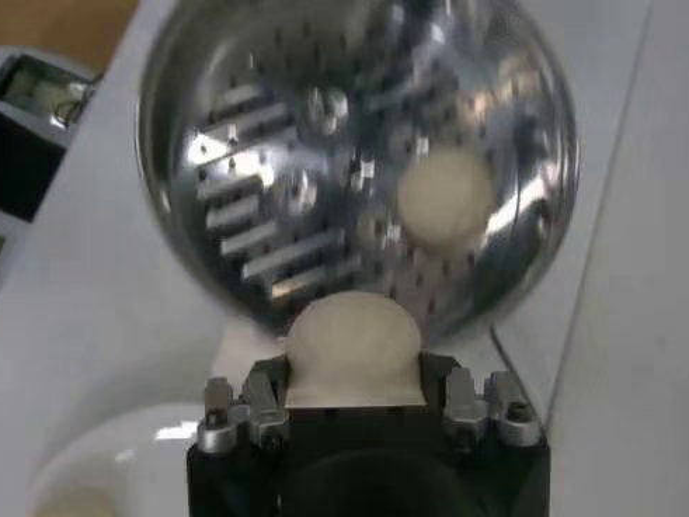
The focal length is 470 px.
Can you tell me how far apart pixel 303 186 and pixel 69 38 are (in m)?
1.29

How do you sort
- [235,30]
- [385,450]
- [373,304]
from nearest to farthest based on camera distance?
[385,450]
[373,304]
[235,30]

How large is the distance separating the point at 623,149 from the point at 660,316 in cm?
21.1

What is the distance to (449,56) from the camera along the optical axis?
0.37 meters

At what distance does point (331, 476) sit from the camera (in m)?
0.13

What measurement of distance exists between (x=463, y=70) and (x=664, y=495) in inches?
19.96

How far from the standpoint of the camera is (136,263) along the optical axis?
492mm

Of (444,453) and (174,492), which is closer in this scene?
(444,453)

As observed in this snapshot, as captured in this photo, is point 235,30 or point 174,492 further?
point 174,492

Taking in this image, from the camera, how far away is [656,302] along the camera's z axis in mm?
553

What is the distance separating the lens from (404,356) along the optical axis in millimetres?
229

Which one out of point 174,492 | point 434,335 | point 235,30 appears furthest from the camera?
point 174,492

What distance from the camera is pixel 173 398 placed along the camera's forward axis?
0.47 meters

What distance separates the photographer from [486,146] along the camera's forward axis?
35.5 centimetres

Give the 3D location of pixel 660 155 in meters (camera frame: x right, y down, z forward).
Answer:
(0.403, -0.132, 0.591)

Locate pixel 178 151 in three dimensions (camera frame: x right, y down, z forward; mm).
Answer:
(-120, -78, 337)

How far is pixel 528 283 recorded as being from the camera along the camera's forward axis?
0.30m

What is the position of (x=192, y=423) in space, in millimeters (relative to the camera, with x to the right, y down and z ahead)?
(-151, 164, 459)

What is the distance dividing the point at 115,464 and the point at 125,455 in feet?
0.04

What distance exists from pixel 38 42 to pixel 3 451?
123.8cm

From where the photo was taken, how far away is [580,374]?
0.53 metres

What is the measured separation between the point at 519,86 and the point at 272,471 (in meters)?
0.32
